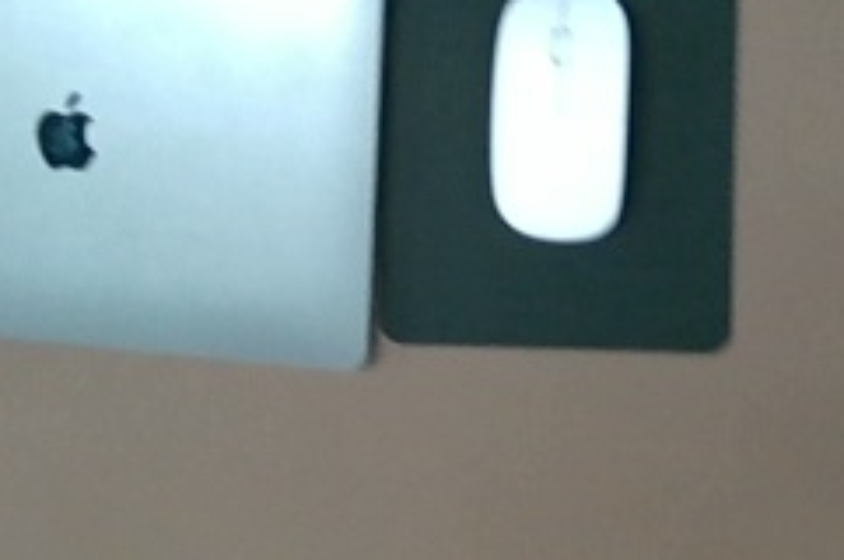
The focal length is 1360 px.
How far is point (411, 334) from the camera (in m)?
0.64
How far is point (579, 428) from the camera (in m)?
0.64
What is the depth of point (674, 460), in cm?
63.2
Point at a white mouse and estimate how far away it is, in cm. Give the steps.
Position in the image: (562, 36)
Opposite edges: (492, 113), (628, 113)
Apparent size = 628 - 492 = 136 px
Actual size ≈ 6.1 cm
Distance = focal length * actual size / apparent size = 1360 * 6.1 / 136 = 61.0 cm
